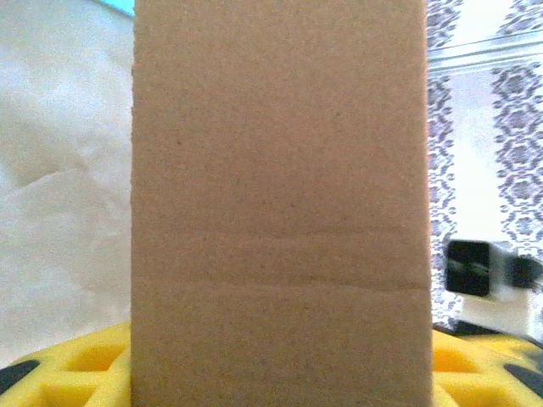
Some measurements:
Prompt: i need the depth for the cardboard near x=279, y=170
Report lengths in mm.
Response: 53 millimetres

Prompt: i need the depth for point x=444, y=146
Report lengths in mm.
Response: 594 millimetres

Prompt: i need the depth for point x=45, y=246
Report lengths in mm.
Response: 131 millimetres

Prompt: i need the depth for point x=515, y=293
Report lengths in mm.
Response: 221 millimetres

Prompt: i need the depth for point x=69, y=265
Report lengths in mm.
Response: 141 millimetres

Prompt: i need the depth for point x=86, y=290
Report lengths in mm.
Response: 148 millimetres

